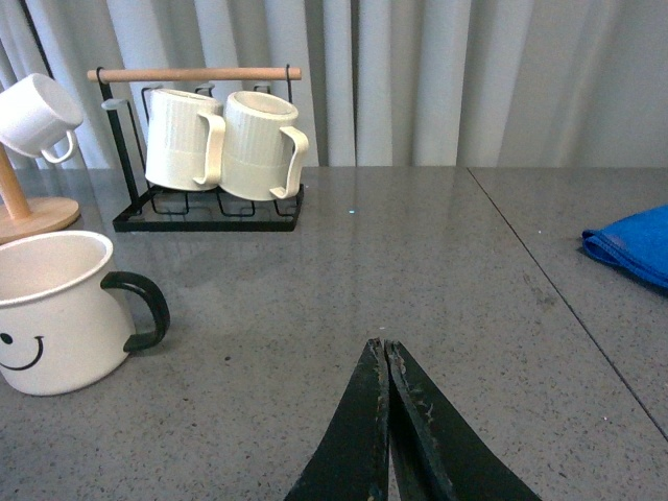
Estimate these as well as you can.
Is the blue cloth @ 636,243 positioned less than 200mm from the arm's fingertips?
Answer:
No
